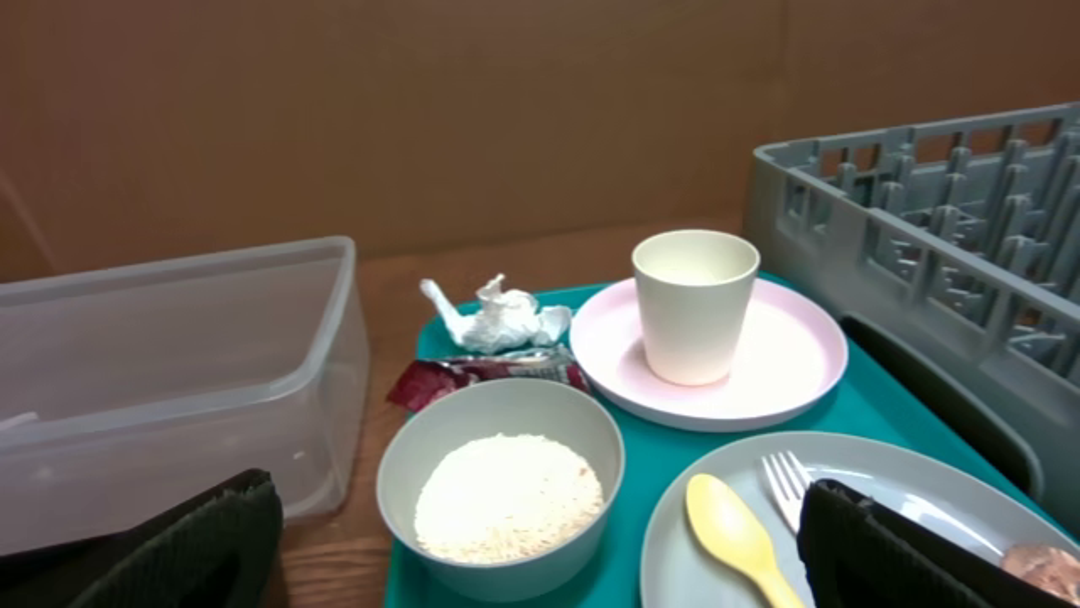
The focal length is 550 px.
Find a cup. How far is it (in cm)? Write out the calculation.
Location: (696, 264)
Endpoints: (696, 230), (696, 384)
Size in pixels = 384 − 230 = 154 px
Real size ≈ 10.1 cm
Depth = focal length × real size ÷ size in pixels = 550 × 10.1 ÷ 154 = 36.1 cm
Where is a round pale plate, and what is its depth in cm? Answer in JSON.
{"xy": [788, 365], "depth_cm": 37.1}
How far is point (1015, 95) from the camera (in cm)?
61.2
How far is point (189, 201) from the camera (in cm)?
57.1
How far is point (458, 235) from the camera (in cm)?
61.8
